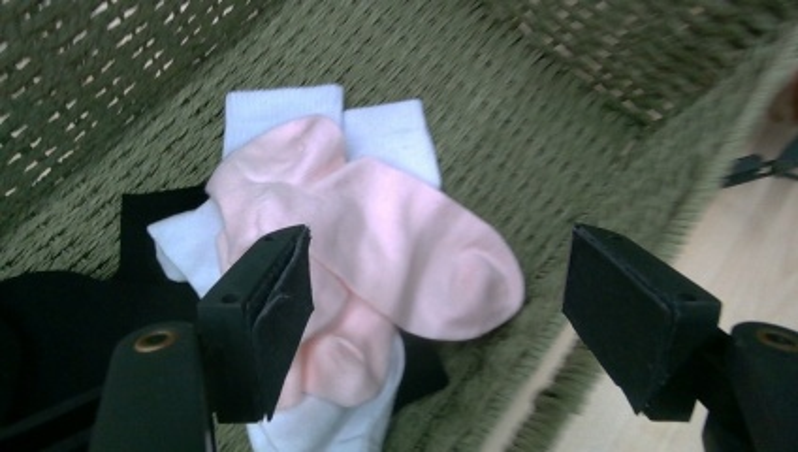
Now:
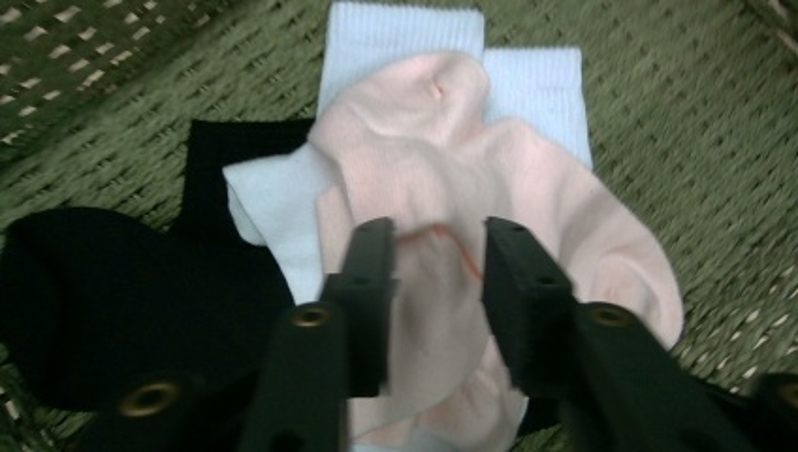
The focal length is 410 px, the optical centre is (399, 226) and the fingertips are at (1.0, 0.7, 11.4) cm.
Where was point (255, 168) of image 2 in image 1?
[171, 222]
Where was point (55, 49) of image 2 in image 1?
[12, 157]
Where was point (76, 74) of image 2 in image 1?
[28, 173]
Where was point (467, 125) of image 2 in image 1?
[324, 167]
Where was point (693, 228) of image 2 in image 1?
[532, 220]
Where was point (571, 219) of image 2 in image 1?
[422, 226]
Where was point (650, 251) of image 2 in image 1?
[494, 242]
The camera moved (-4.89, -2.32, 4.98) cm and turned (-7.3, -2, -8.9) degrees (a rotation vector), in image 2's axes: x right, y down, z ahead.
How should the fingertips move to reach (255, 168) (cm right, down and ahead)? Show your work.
In image 1: (171, 222)
Lens distortion: small
With the camera's turn undone = (171, 222) rotated by (7.3, 2, 8.9) degrees = (194, 136)
Disparity in x = 194 − 255 = -61 px
Pixels from centre = 194 − 399 = -205 px
Depth = (focal length × move right − pixels from centre × move ahead) / disparity = (410 × (-4.89) − (-205) × 4.98) / (-61) = (-2004.9 − (-1020.9)) / (-61) = -984 / (-61) = 16.1 cm
Right of the camera = (x − centre x) × depth / focal length = (255 − 399) × 16.1 / 410 = -5.7 cm
Down from the camera = (y − centre y) × depth / focal length = (168 − 226) × 16.1 / 410 = -2.3 cm
From the fingertips = (right, down, depth) − fingertips = (-5.7, -2.3, 16.1) − (1.0, 0.7, 11.4) = (-6.7, -3.0, 4.7) cm
Would the fingertips close on that exact spot? no
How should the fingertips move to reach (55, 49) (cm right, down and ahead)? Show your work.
In image 1: (12, 157)
Lens distortion: small, but the shift is too small to rely on once the turn is undone
Estimated depth ≈ 15.5 cm
Right of the camera = (x − centre x) × depth / focal length = (55 − 399) × 15.5 / 410 = -13.0 cm
Down from the camera = (y − centre y) × depth / focal length = (49 − 226) × 15.5 / 410 = -6.7 cm
From the fingertips = (right, down, depth) − fingertips = (-13.0, -6.7, 15.5) − (1.0, 0.7, 11.4) = (-14.0, -7.4, 4.1) cm
Would the fingertips close on that exact spot? no
